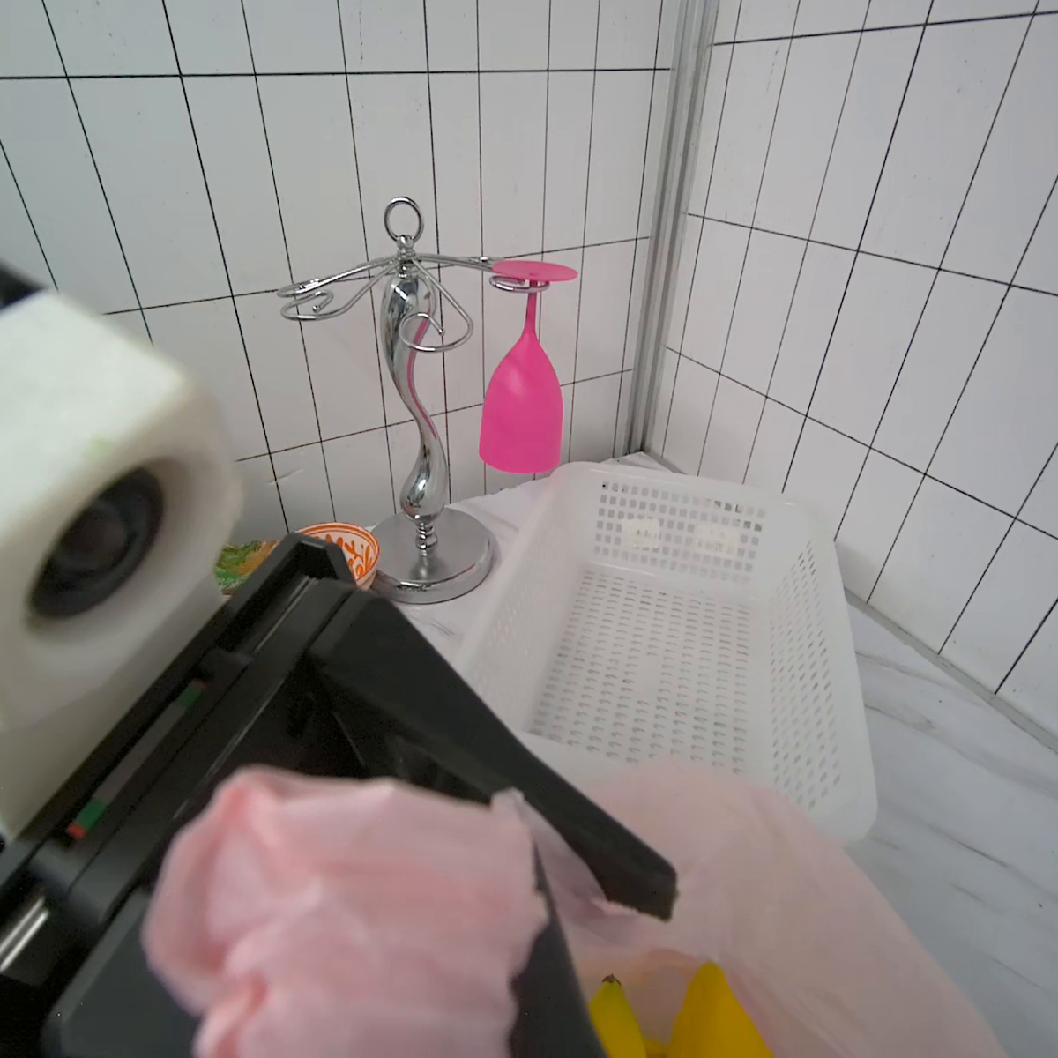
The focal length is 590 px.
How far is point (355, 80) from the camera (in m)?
0.552
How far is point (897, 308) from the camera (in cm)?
55.5
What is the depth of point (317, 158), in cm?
56.4
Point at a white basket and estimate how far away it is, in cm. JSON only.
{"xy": [656, 637], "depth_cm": 58.9}
